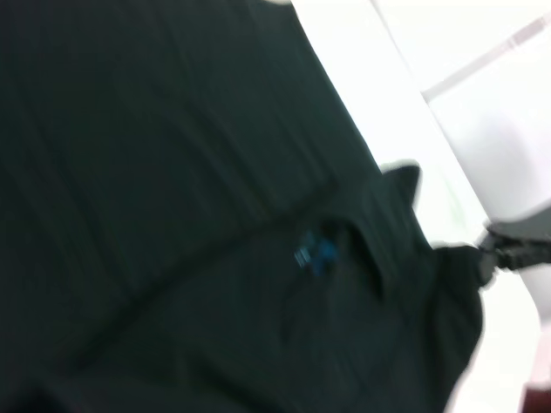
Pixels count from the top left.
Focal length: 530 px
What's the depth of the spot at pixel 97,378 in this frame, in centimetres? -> 22.1
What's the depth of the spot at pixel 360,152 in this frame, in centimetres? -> 55.9
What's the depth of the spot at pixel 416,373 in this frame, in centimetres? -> 43.6
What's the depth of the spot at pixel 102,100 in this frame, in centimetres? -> 29.9
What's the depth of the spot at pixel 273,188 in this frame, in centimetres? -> 39.4
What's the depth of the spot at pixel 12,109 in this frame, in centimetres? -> 25.1
